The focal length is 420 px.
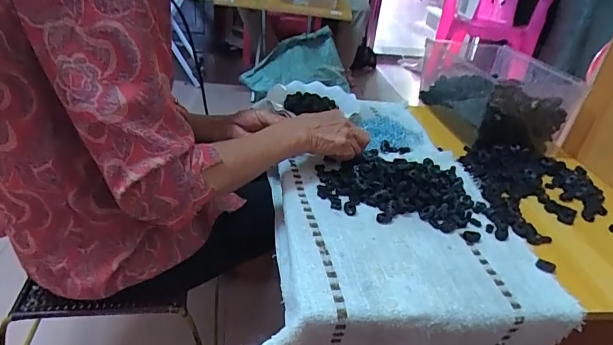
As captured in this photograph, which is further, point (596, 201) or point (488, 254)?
point (596, 201)

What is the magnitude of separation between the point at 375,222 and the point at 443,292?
132 mm

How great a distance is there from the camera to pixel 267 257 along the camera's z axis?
1.03 meters

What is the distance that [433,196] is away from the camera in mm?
596

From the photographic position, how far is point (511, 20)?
219.1 centimetres

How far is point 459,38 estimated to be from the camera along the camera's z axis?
2230 mm

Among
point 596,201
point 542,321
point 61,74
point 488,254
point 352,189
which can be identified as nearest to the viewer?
point 61,74

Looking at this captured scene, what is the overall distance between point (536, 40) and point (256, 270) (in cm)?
193.5

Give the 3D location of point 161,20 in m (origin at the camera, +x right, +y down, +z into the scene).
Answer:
(-0.151, -0.157, 0.434)

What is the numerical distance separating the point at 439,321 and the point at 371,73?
2.12 m

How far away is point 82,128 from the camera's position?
1.445ft

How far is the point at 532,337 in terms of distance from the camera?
490 millimetres

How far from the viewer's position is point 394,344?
474 mm

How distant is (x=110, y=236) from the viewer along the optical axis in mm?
522

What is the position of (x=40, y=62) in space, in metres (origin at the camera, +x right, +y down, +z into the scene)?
(-0.264, -0.109, 0.414)

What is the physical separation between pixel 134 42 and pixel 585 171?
0.76 m

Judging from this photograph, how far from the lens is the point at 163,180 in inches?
18.03

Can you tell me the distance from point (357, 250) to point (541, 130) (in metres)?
0.53

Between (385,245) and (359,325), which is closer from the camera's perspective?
(359,325)

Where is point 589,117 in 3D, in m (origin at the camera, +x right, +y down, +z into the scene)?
(0.521, -0.101, 0.771)

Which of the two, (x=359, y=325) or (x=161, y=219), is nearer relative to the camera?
(x=359, y=325)

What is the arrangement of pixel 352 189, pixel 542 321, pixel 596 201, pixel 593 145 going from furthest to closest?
pixel 593 145, pixel 596 201, pixel 352 189, pixel 542 321

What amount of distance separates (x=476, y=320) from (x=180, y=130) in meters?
0.39
